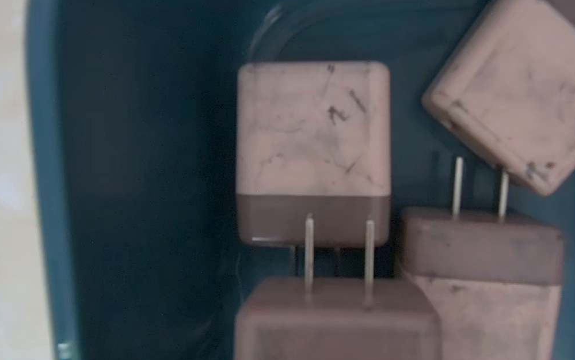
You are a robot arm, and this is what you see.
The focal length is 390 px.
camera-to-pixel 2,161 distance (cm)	14.9
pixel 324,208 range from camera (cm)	9.5
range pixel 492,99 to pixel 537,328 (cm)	5.5
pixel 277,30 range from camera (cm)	12.0
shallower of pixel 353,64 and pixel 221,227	pixel 353,64
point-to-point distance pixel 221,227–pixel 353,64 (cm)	5.9
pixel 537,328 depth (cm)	8.8
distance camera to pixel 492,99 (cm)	9.1
